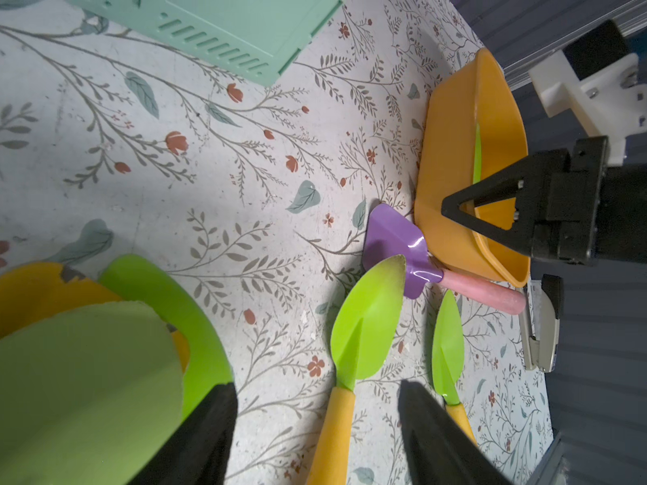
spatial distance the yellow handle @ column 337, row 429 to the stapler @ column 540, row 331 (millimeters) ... 444
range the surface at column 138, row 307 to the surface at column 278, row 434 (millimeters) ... 117
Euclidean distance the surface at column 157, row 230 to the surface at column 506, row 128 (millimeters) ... 425
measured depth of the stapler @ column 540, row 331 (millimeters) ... 455
